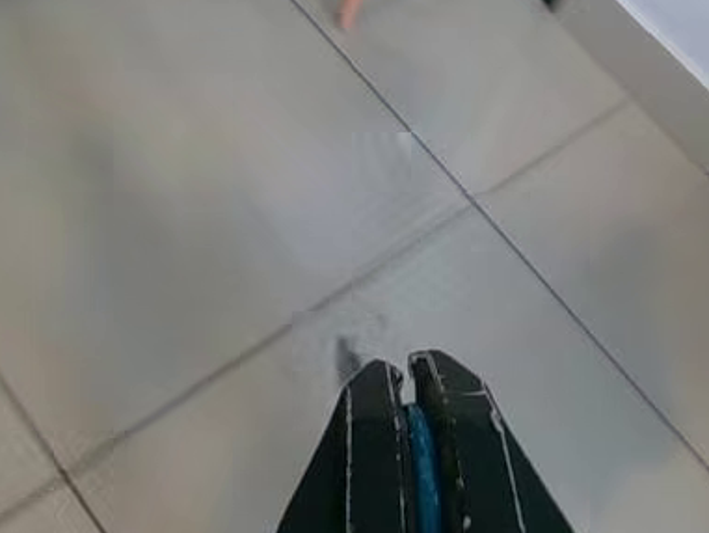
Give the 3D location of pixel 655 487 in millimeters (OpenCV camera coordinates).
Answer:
(358, 262, 888)

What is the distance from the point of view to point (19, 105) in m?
0.917

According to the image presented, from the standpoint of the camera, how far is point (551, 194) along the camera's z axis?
1.045 m

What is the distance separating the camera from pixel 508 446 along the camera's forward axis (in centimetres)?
8.2

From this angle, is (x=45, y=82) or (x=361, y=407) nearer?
(x=361, y=407)

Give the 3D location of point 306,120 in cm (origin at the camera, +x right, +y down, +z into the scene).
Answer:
(-6.4, -19.4, 100.5)

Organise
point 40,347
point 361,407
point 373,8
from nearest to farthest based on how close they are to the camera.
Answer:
point 361,407
point 40,347
point 373,8

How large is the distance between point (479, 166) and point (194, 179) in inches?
15.10

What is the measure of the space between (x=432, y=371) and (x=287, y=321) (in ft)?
2.615

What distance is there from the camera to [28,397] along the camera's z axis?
0.795 m

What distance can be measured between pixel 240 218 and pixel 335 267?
13.0 cm

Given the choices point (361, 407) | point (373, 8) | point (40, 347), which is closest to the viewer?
point (361, 407)

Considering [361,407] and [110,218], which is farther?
[110,218]

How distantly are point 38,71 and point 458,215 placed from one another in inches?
22.07

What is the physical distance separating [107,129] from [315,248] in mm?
295

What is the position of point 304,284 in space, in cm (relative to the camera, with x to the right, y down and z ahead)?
(-6.0, 2.1, 90.7)

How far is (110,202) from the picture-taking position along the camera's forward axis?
896mm

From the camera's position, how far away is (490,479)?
0.075m

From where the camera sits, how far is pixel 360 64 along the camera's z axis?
1067 mm

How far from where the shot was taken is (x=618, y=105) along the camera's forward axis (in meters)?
1.150

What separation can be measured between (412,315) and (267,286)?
17.9cm

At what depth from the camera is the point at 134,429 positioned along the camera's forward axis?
0.803 metres
